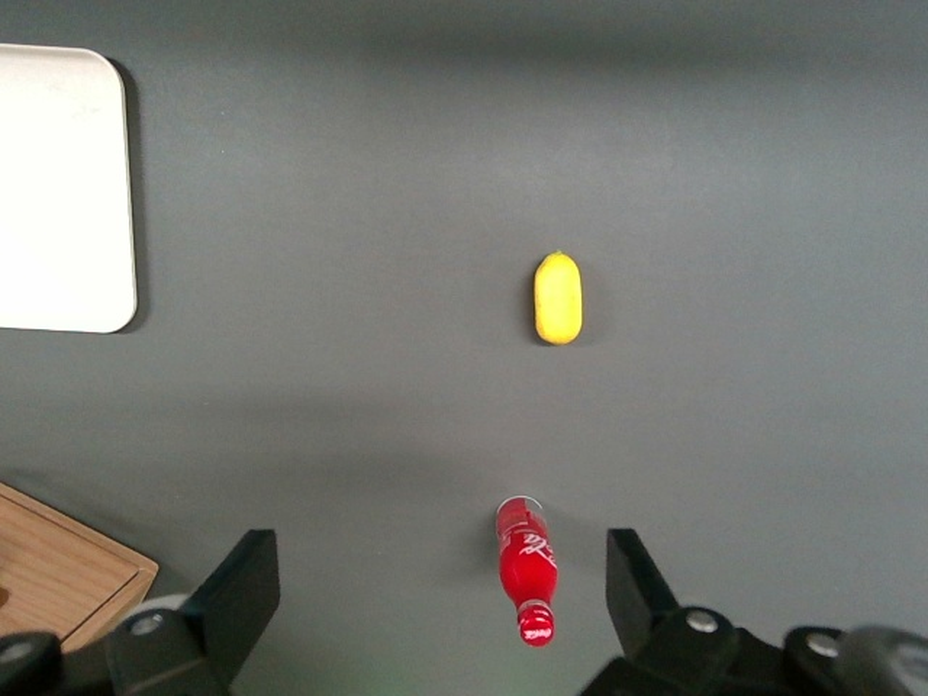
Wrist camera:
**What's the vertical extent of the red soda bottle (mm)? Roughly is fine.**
187mm.

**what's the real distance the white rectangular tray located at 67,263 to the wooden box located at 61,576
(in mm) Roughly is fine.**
312mm.

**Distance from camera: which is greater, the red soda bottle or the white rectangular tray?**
The white rectangular tray.

